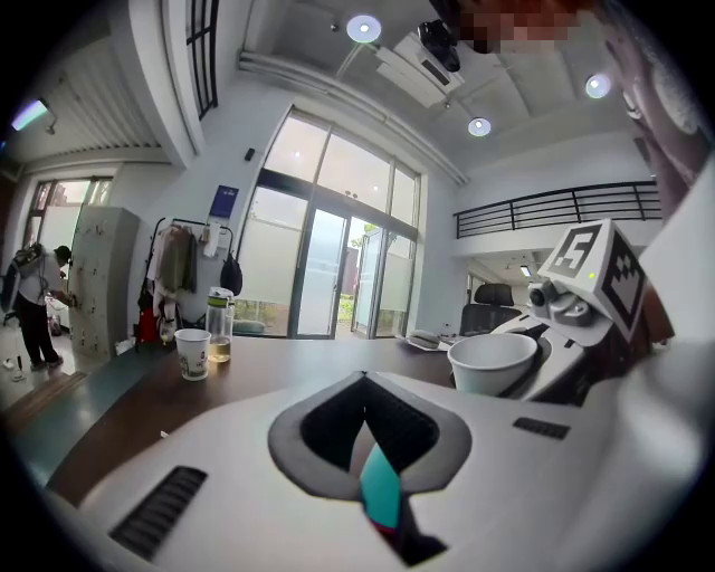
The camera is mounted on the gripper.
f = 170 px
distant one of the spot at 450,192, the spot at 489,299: The spot at 450,192.
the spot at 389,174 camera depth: 11 feet.
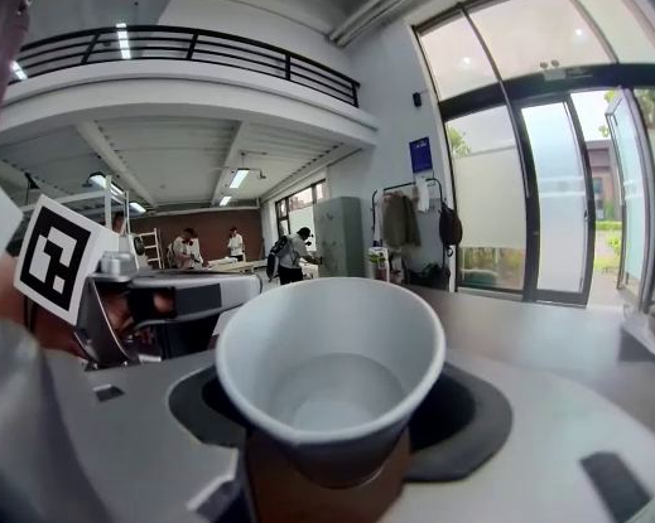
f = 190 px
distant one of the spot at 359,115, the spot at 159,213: The spot at 159,213.
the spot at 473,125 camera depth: 6 feet.
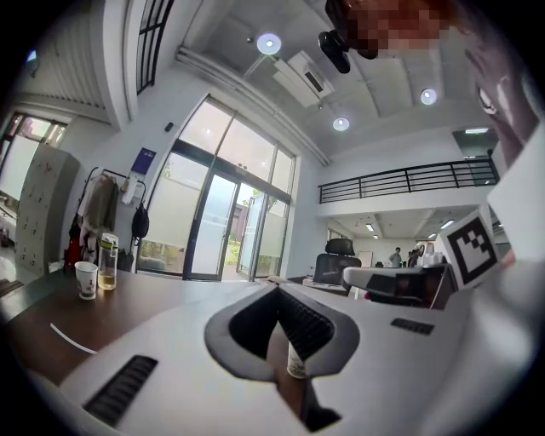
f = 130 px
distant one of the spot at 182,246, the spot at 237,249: The spot at 237,249.
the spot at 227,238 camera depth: 9 feet.
